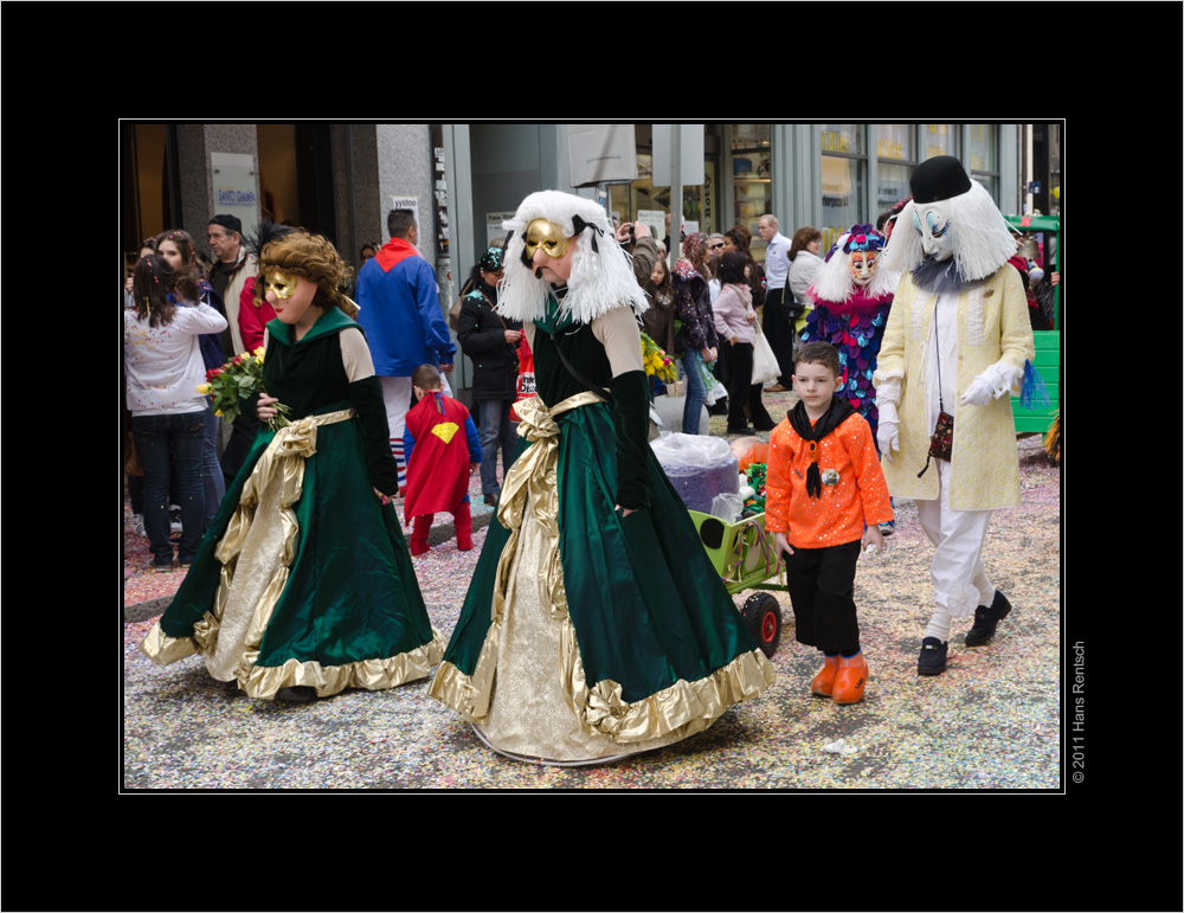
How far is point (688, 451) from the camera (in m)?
5.359
